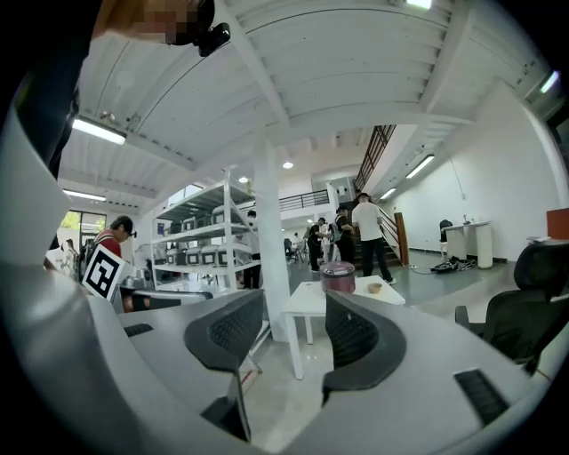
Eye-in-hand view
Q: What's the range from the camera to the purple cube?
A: I can't answer that: there isn't a purple cube in the photo.
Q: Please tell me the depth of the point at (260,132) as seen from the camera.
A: approximately 1.67 m
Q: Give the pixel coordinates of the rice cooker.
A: (338,278)
